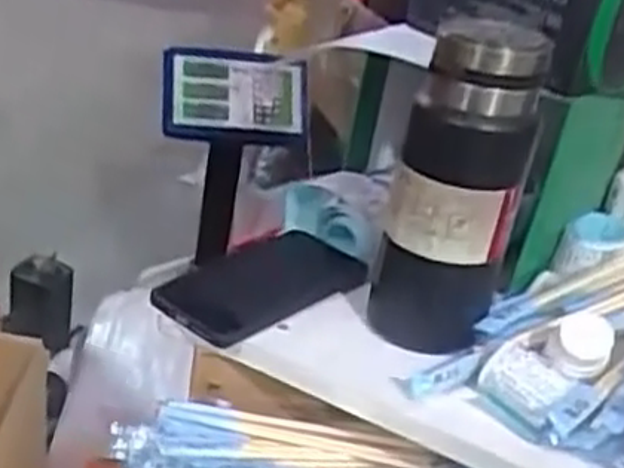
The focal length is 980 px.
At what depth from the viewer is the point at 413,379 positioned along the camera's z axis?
0.65 metres

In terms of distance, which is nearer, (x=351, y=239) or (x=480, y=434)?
(x=480, y=434)

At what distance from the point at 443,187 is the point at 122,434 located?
279 mm

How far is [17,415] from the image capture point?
2.200 feet

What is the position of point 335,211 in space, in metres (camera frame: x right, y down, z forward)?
(0.017, -0.016, 0.775)

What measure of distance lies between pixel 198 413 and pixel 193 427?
1.2cm

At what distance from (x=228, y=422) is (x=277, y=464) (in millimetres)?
46

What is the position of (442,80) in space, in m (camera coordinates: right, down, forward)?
(0.076, -0.090, 0.611)

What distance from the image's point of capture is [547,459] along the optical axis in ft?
1.96

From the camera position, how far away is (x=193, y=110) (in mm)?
1544

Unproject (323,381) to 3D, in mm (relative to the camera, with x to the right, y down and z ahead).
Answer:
(8, 100, 659)

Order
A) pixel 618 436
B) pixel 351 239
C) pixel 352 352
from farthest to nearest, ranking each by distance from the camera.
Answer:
pixel 351 239
pixel 352 352
pixel 618 436

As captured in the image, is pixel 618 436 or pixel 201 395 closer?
pixel 618 436

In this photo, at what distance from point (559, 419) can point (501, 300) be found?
4.59 inches

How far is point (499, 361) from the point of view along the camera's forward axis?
0.63m

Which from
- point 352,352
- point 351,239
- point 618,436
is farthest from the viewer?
point 351,239

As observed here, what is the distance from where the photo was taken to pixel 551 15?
66.9 cm

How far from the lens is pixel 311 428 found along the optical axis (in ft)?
2.23

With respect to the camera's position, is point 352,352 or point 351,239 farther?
point 351,239

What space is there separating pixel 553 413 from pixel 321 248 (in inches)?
9.94

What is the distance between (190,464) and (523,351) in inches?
9.14

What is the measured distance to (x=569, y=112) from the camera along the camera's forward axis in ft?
2.25

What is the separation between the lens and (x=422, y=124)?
64.6 centimetres
